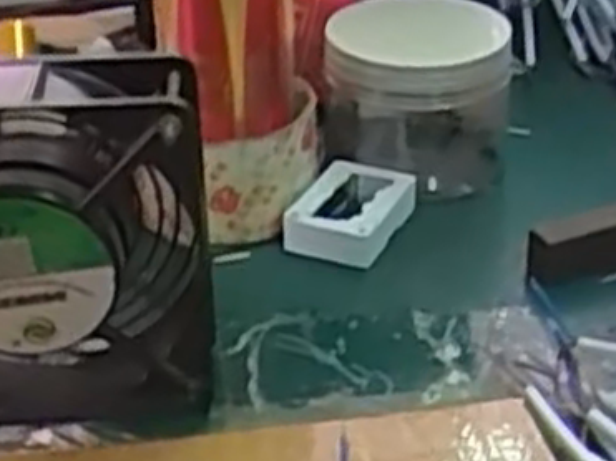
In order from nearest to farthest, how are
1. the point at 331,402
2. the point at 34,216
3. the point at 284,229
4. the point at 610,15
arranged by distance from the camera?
the point at 34,216 < the point at 331,402 < the point at 284,229 < the point at 610,15

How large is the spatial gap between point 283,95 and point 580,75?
0.644ft

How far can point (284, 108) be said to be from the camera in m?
0.525

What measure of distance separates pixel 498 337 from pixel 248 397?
97 mm

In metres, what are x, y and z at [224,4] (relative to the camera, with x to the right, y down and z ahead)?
(-0.033, -0.091, 0.504)

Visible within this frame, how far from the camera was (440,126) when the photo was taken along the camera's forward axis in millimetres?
591

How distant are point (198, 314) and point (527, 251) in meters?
0.143

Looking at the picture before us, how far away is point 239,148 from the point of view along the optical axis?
50.8cm

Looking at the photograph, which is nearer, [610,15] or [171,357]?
[171,357]

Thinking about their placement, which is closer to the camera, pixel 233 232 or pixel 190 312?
pixel 190 312

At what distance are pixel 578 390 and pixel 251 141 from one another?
0.556 ft

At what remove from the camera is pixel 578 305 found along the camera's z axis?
1.579 ft

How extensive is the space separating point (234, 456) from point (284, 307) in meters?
0.087

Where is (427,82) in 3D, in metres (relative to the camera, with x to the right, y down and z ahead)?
(0.050, -0.062, 0.525)

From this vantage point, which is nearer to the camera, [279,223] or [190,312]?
[190,312]

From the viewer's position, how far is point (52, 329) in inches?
16.57

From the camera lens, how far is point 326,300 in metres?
0.491

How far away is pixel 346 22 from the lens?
0.560 m

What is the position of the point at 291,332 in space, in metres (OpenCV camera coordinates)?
(-0.006, 0.039, 0.477)

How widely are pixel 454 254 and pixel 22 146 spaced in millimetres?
193

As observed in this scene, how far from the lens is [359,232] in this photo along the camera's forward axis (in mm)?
509

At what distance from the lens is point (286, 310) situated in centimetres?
48.6

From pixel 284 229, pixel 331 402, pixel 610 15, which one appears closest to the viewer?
pixel 331 402
